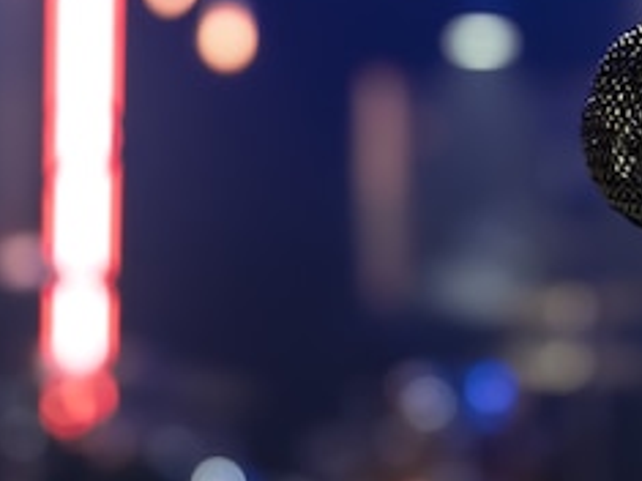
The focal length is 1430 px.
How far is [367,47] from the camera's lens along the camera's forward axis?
296 cm

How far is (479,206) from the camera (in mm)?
2965

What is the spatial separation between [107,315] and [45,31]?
23.5 inches

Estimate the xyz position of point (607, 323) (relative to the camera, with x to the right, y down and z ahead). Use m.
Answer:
(0.59, 0.17, 2.89)

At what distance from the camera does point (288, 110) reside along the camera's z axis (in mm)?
3041

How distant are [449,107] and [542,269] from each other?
1.27ft

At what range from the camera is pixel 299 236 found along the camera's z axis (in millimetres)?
3132

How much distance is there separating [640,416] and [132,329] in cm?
108

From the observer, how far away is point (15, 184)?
3024mm

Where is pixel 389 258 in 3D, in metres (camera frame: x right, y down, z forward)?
(0.15, 0.04, 3.09)

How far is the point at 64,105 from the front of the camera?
2945 millimetres

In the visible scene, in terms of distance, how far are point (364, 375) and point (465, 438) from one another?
28cm

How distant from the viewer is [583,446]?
2.92 m

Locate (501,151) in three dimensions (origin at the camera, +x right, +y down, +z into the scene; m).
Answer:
(0.37, -0.18, 2.94)

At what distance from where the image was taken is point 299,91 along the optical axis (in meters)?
3.03

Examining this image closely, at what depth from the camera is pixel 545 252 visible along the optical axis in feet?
9.52

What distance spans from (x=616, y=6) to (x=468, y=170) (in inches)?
18.6

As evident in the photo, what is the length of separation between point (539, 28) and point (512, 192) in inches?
13.5
